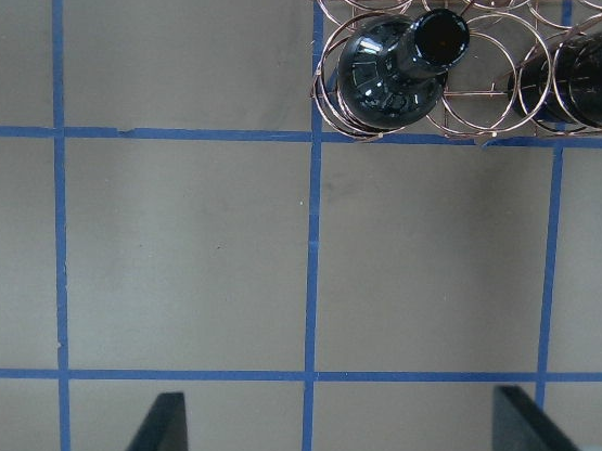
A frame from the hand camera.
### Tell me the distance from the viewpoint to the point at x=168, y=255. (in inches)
around 19.3 inches

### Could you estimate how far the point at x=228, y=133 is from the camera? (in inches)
around 18.8 inches

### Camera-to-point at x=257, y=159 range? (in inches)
around 18.9 inches

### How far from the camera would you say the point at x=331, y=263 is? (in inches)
around 19.5 inches

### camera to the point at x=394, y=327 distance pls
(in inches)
around 19.9 inches

